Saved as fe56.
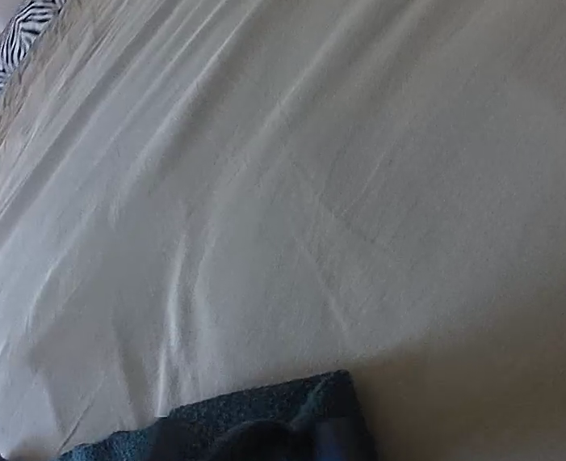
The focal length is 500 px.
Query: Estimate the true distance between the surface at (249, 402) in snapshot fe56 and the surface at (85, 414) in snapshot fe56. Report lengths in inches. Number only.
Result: 5.3
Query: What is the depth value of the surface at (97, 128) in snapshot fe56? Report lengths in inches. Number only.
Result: 16.7
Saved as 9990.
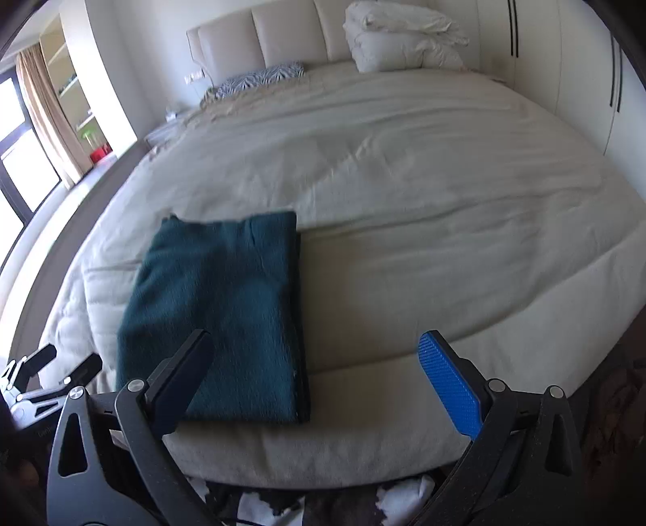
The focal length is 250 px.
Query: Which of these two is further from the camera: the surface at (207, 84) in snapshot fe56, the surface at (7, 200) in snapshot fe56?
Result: surface at (7, 200) in snapshot fe56
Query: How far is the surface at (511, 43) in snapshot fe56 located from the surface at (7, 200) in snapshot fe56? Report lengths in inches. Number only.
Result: 24.0
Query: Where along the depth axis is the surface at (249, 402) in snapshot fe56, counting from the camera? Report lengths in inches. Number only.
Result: 6.3
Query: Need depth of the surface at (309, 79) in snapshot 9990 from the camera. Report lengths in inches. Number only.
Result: 43.1
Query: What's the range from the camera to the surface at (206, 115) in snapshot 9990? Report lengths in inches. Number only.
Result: 40.4
